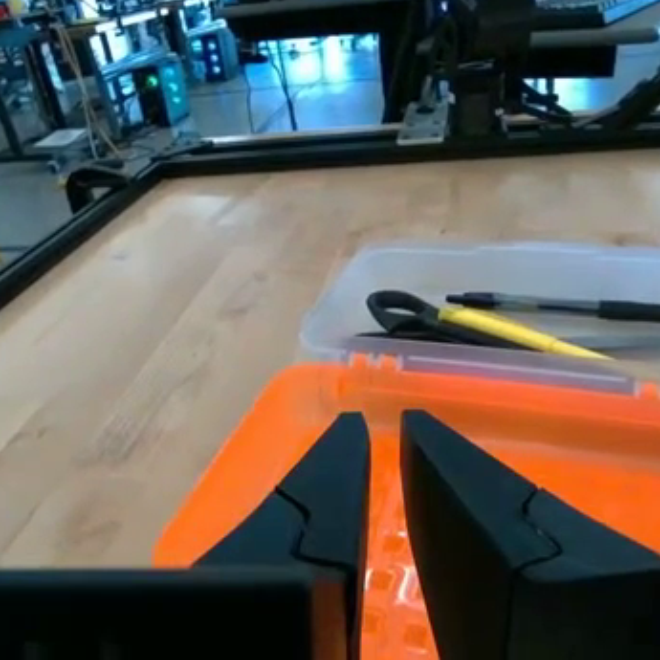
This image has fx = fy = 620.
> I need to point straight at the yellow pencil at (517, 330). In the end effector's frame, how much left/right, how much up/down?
right by 9.2 centimeters, then down by 5.9 centimeters
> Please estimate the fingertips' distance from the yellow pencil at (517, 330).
23.4 centimeters
